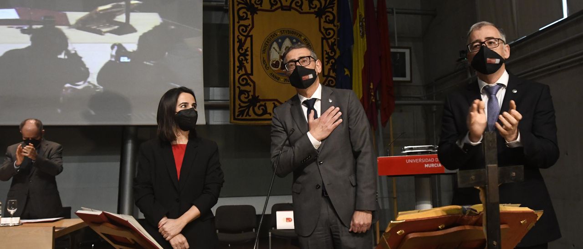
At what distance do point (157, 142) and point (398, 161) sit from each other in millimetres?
1836

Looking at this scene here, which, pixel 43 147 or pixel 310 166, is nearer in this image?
pixel 310 166

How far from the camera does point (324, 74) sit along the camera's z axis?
6.21 m

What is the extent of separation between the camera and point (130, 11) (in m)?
5.65

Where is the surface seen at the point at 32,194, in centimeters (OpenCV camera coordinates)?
(-245, 66, 418)

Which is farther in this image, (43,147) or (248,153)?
(248,153)

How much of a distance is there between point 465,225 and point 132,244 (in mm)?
1426

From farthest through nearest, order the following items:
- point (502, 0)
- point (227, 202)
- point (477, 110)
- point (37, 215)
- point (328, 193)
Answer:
point (227, 202)
point (502, 0)
point (37, 215)
point (328, 193)
point (477, 110)

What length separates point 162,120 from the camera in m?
2.44

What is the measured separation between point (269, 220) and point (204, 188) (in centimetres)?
406

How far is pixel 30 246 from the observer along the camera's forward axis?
8.54ft

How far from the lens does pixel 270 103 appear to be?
20.0 ft

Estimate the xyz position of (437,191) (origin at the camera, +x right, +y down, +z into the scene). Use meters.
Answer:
(2.34, 1.08, 7.05)

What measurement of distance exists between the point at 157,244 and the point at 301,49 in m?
1.19

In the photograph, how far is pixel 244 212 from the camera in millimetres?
5094

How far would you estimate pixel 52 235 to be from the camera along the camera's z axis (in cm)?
264

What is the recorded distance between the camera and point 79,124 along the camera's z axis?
5.44 meters

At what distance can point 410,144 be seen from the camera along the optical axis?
7543 millimetres

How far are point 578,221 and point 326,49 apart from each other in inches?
143

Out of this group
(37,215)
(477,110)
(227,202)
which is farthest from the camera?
(227,202)

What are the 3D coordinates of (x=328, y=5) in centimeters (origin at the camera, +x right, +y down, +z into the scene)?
(54, -172, 636)

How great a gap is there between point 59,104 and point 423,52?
577 centimetres

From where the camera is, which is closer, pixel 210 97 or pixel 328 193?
pixel 328 193
